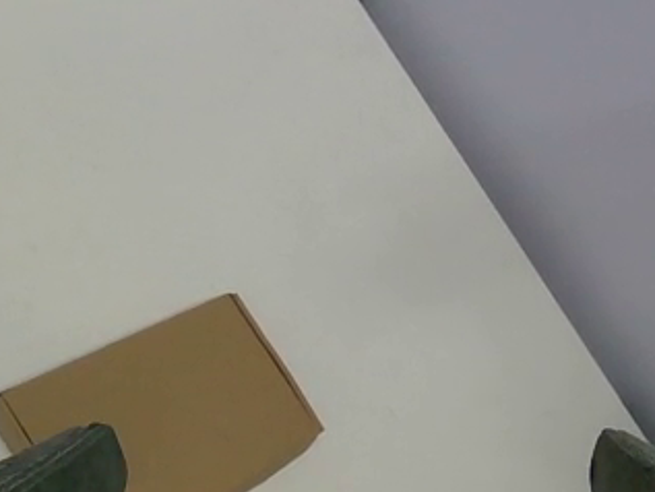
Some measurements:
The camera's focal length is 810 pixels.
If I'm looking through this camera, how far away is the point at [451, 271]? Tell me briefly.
Looks like 84.3 centimetres.
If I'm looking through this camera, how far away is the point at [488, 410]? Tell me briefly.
Looks like 76.6 centimetres.
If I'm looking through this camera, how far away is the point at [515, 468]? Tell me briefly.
Looks like 74.4 centimetres.
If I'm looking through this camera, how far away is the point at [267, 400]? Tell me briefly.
Looks like 61.2 centimetres.
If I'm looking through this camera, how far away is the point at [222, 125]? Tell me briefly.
Looks like 78.9 centimetres.
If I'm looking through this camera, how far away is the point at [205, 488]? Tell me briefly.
Looks like 54.9 centimetres.
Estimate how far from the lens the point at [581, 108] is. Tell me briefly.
87.5 centimetres, roughly.
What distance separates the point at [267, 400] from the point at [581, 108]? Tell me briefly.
Straight line: 49.0 centimetres.
